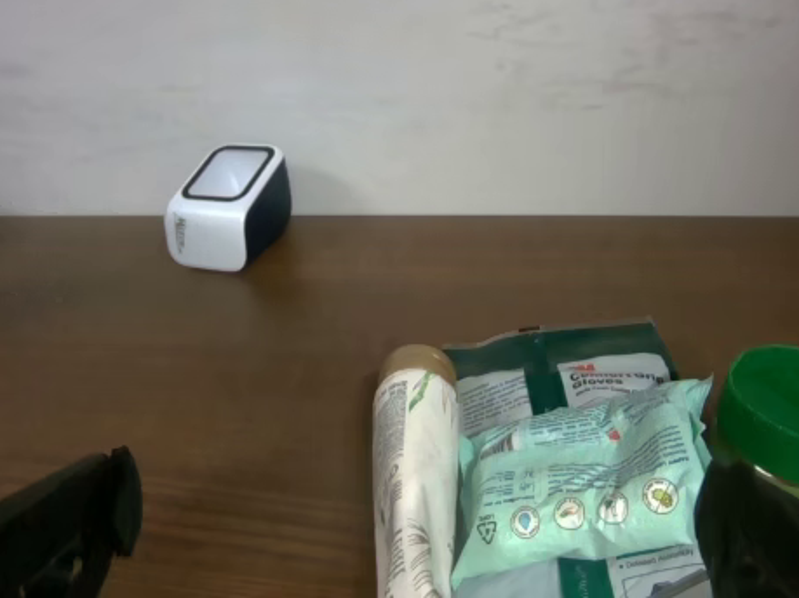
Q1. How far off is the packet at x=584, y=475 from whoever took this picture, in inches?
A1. 9 in

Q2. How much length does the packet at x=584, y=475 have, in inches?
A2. 4 in

